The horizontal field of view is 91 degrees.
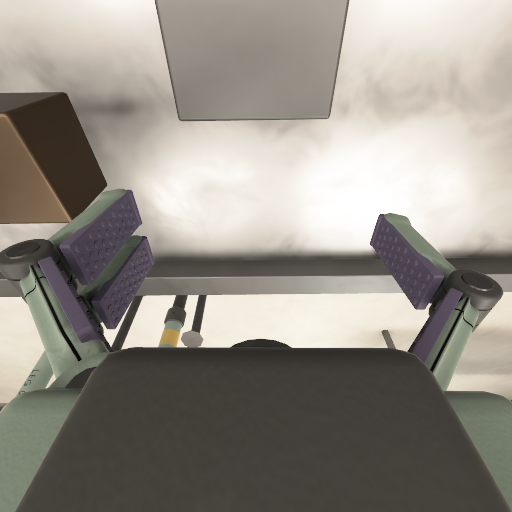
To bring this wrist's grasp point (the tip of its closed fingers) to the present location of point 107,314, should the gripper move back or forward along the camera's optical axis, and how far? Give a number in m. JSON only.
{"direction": "back", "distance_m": 0.030}

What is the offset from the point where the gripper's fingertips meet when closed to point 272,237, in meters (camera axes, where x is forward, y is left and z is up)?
(0.166, -0.018, 0.008)

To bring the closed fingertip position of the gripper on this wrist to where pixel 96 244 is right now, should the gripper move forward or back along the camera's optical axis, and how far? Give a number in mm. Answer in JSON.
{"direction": "back", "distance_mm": 39}

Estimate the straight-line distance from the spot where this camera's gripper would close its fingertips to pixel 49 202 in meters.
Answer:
0.119

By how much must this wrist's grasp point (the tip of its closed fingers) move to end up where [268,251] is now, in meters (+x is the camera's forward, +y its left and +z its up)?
(0.181, -0.014, -0.009)

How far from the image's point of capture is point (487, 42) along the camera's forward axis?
7.03 inches

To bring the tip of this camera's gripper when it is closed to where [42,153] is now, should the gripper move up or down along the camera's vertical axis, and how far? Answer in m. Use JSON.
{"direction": "up", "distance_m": 0.039}

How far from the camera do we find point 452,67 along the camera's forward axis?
7.41 inches

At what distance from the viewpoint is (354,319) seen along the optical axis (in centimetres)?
192.2

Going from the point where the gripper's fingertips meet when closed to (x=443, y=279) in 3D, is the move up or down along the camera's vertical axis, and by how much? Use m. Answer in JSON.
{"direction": "down", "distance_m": 0.023}

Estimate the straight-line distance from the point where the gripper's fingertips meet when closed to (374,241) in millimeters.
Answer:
61

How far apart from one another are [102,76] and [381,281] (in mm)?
340

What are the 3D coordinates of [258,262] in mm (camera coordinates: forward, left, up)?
(319, -3, -8)

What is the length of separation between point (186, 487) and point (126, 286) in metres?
0.115

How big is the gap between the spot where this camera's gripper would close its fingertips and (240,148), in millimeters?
128

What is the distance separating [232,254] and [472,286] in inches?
10.06

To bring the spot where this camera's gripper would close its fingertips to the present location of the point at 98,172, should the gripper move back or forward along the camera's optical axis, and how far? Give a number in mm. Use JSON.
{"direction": "forward", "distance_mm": 43}

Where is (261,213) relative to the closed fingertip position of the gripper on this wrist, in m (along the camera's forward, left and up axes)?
(0.143, -0.005, 0.033)

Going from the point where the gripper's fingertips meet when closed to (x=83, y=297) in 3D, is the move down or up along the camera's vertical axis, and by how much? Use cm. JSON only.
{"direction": "down", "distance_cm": 3.1}

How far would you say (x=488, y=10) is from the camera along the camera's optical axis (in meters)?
0.167
